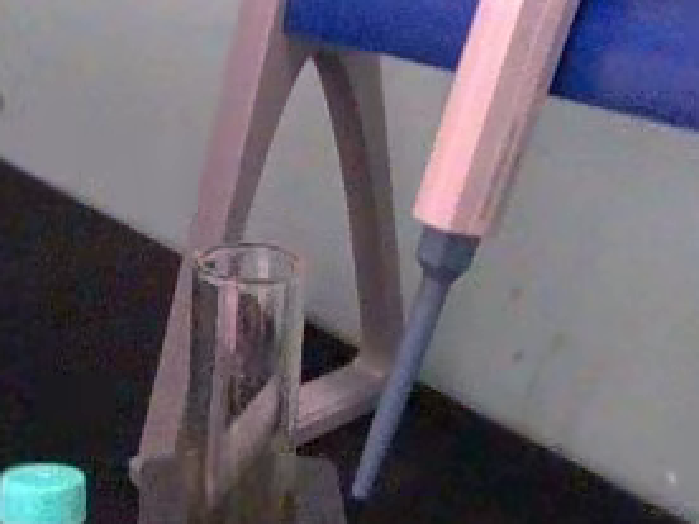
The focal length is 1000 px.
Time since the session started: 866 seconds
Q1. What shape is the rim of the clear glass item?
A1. Round

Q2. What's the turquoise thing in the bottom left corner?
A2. It looks like a small cap

Q3. what depth is the point at (x=62, y=446) at
A3. Looks like 46.9 centimetres.

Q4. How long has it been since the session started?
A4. 866 seconds

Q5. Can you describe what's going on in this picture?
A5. A clear, open glass tube stands in front of a pale A-shaped support on a dark surface. A pinkish tool with a tapered grey tip hangs down at an angle on the right, and something blue runs across the top. A light grey wall or panel fills the background.

Q6. Compute the depth of the point at (x=477, y=165) in camera coordinates.
A6. 30.3 centimetres.

